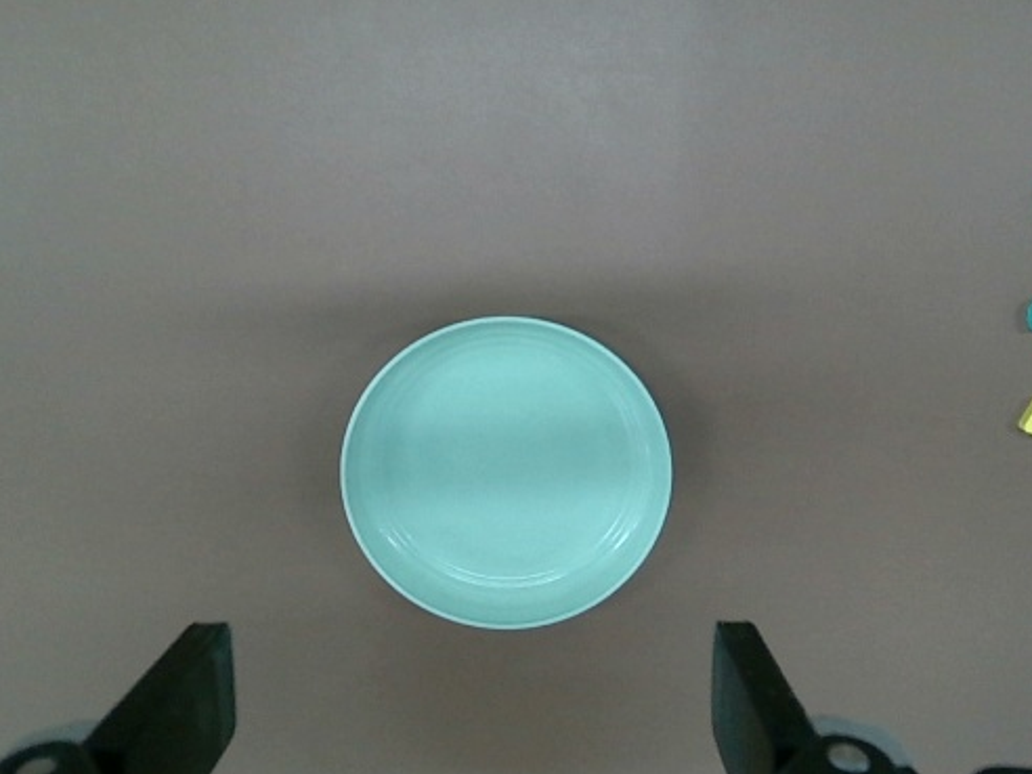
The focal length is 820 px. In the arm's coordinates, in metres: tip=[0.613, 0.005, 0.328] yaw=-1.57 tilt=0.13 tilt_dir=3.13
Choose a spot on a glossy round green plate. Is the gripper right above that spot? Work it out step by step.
Glossy round green plate: at (508, 447)
Where the gripper would land: (508, 321)
Gap right in the image ≈ -0.002 m
Gap up in the image ≈ -0.083 m
Image right, in the arm's axes = (cos(yaw), sin(yaw)) = (cos(-1.57), sin(-1.57)) = (0.001, -1.000)
Image up, in the arm's axes = (-sin(yaw), cos(yaw)) = (1.000, 0.001)
Move = gap right * image right + gap up * image up = -0.002 * (0.001, -1.000) + (-0.083) * (1.000, 0.001) = (-0.083, 0.002) m
New position = tip + move = (0.613, 0.005) + (-0.083, 0.002) = (0.530, 0.007) m
Distance to move = sqrt((-0.083)^2 + 0.002^2) = 0.083 m
Lined up (within 0.02 m)? 0.083 >= 0.02, so no
